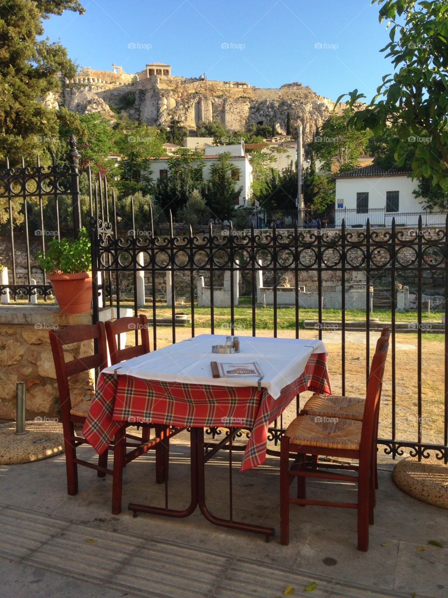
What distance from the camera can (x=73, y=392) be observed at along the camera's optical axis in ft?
14.8

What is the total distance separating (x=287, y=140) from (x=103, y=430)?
64119 mm

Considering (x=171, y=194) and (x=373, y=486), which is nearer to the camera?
(x=373, y=486)

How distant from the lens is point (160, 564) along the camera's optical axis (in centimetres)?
235

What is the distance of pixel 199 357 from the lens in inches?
116

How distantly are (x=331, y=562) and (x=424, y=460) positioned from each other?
1524 millimetres

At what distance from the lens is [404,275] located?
76.8 feet

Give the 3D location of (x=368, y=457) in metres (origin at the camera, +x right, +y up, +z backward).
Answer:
(0.70, -0.77, -2.45)

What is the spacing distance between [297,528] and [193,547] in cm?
57

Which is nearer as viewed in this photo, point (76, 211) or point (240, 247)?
point (240, 247)

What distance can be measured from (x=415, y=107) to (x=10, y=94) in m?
16.8

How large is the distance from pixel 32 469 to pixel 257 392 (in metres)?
2.00

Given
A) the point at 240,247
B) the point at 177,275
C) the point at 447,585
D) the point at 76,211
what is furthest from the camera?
the point at 177,275

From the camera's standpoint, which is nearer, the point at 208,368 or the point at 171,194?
the point at 208,368

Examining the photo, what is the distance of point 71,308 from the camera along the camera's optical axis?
439 centimetres

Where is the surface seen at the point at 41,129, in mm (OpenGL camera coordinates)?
(-6524, 6056, -17953)

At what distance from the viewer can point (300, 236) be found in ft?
12.2

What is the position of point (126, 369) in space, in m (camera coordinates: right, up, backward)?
(-0.52, -0.37, -2.66)

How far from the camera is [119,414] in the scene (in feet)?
8.83

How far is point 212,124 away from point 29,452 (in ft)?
265

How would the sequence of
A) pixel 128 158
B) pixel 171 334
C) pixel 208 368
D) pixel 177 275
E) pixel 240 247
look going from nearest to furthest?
pixel 208 368 < pixel 240 247 < pixel 171 334 < pixel 177 275 < pixel 128 158

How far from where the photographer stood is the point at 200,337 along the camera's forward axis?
12.1 ft

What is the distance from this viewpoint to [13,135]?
1684 cm
